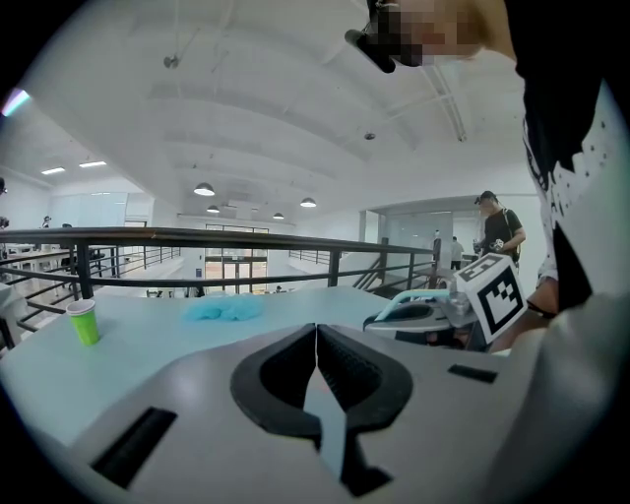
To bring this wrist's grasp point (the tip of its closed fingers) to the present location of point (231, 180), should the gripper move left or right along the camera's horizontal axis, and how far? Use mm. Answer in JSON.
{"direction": "left", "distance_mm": 3390}

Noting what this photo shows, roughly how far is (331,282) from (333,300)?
38.0cm

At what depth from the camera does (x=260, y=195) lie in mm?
6624

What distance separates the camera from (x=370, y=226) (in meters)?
5.653

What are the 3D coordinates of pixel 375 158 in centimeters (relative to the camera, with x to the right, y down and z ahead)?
(192.0, -287.4, 406.3)

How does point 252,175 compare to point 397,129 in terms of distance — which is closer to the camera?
point 397,129

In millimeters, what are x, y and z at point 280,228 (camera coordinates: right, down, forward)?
(-1730, -1088, 7377)

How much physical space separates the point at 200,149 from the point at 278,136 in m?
2.449

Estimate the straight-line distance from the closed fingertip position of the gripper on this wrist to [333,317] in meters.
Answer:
0.411

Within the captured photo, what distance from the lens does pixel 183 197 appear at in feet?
16.351

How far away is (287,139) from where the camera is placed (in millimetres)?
3584

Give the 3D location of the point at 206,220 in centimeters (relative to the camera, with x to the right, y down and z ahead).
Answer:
(-490.3, -133.6, 584.9)

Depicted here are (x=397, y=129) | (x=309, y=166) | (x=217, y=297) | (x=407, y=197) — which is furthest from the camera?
(x=309, y=166)

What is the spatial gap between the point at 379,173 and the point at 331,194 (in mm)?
2299

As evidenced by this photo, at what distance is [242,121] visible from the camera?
2761 mm

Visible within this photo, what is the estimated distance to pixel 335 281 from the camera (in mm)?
1029

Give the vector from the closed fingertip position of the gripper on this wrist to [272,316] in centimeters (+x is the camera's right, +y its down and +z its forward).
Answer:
(-14.3, 15.8, 33.4)

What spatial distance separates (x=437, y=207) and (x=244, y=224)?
788.5 cm

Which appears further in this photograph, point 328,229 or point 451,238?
point 328,229

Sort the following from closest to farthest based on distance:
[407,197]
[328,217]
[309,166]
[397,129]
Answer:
[397,129] → [407,197] → [309,166] → [328,217]

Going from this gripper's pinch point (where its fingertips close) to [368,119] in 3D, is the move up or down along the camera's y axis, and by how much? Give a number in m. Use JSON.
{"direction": "up", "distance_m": 3.049}

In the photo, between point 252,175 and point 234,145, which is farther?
point 252,175

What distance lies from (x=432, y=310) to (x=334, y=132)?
4474 millimetres

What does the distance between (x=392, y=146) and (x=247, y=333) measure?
16.324ft

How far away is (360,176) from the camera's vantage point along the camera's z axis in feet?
15.269

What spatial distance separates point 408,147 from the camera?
3099mm

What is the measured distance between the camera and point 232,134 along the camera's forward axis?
10.306 ft
